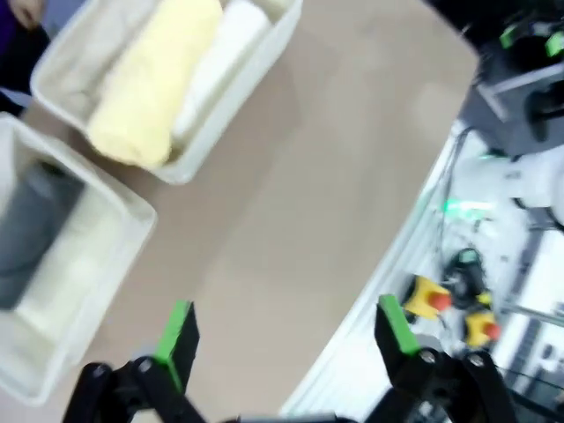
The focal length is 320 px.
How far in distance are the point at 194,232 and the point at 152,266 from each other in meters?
0.07

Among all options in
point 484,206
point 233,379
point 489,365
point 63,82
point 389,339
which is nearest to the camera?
point 489,365

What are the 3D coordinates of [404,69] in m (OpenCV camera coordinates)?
(0.215, -0.258, 0.492)

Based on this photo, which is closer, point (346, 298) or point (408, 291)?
point (346, 298)

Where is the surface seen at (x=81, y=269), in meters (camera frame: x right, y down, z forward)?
(-0.275, 0.073, 0.377)

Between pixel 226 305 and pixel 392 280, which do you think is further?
pixel 392 280

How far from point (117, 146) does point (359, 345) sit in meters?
0.61

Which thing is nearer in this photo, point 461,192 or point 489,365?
point 489,365

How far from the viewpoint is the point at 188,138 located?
34.3 centimetres

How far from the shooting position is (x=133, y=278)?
0.40 m

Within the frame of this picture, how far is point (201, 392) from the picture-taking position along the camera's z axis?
0.42m

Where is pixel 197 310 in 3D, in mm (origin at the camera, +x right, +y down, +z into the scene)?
(-116, 130, 420)

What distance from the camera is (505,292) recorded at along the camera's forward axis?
2.455 feet

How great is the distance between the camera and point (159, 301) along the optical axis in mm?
408

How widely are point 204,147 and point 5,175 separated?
10.81 inches

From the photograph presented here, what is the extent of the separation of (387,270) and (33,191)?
2.128ft

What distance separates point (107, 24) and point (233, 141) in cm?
24.5

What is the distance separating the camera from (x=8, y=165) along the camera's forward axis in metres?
0.30

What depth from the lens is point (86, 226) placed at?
38.0 cm

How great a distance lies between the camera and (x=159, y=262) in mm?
407

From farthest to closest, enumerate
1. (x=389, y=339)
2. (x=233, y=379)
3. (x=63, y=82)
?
(x=233, y=379) → (x=63, y=82) → (x=389, y=339)

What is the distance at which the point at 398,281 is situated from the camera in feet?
2.17

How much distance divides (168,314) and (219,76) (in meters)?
0.32
